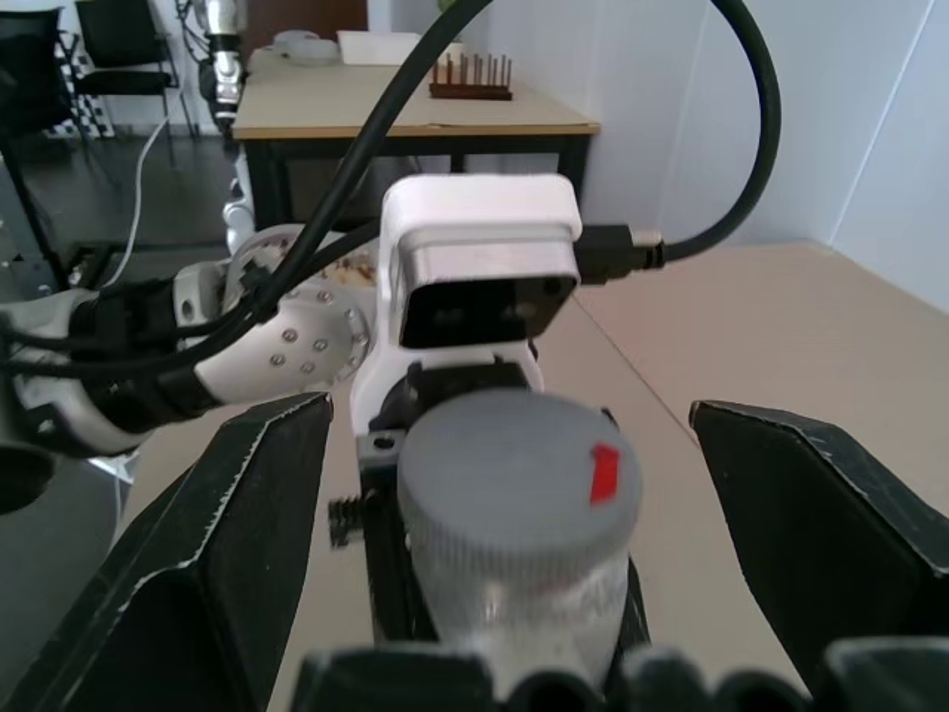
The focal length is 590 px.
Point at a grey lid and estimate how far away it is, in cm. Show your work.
Pixel: (498, 463)
Opposite edges: (399, 485), (639, 485)
Apparent size = 639 − 399 = 240 px
True size ≈ 4.4 cm
Depth = focal length × true size / apparent size = 590 × 4.4 / 240 = 10.8 cm
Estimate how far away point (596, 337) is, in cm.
56.1
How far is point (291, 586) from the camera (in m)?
0.078
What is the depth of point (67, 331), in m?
0.224
